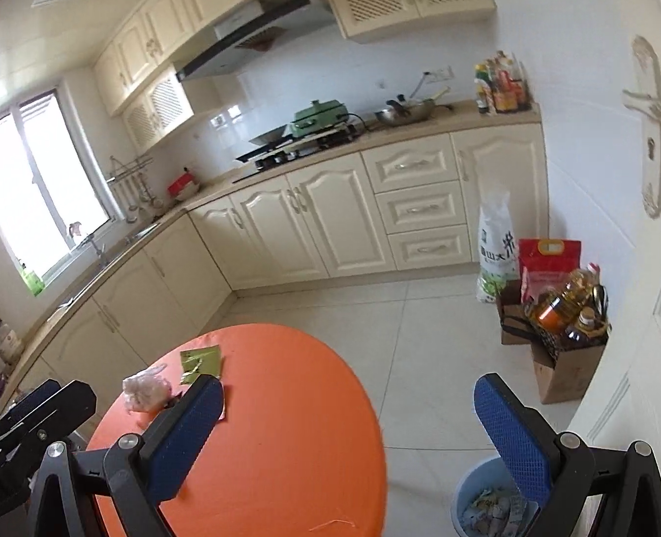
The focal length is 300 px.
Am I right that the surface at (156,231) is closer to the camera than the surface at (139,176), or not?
Yes.
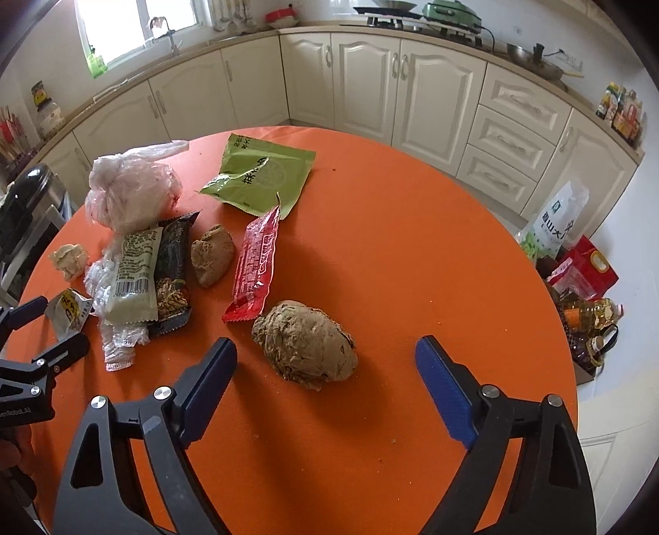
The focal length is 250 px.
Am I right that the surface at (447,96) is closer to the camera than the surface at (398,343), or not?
No.
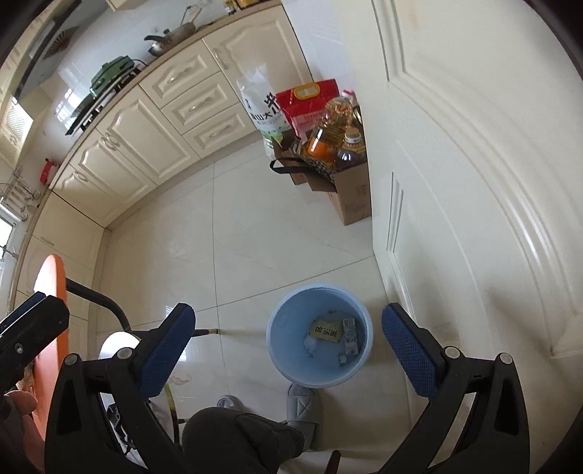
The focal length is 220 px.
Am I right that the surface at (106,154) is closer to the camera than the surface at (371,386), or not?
No.
